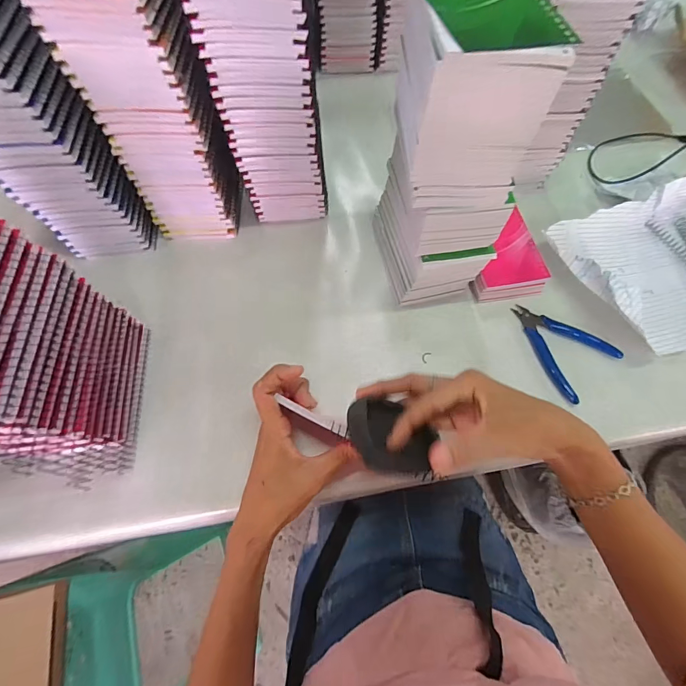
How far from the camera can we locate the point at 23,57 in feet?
1.00

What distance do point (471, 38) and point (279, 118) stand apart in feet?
0.71

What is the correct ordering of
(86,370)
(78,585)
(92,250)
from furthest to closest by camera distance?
(78,585) > (92,250) > (86,370)

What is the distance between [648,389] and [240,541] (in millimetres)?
452

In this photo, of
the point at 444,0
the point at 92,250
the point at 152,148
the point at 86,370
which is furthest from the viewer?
the point at 92,250

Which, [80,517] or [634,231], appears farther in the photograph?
[634,231]

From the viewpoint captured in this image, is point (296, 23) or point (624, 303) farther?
point (624, 303)

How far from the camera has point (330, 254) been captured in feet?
1.60

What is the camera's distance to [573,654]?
0.97 metres

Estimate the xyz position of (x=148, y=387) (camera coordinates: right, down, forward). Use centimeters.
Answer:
(-20.4, 4.5, 42.1)

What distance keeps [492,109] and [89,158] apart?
0.38m

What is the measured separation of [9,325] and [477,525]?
1.777ft

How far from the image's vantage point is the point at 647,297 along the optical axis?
45.1 cm

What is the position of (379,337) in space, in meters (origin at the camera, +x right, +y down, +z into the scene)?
(0.043, -0.007, 0.446)

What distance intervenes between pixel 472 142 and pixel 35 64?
362 mm

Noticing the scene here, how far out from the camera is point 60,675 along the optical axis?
1.723 ft

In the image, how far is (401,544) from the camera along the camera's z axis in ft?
1.62

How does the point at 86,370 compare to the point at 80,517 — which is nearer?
the point at 86,370

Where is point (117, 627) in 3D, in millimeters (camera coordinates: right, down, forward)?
(-316, 397, 587)

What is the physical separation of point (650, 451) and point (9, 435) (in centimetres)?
143.1

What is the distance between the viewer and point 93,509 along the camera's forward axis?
38.6 cm

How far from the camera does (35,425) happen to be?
0.30 metres

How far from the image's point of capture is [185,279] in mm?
472
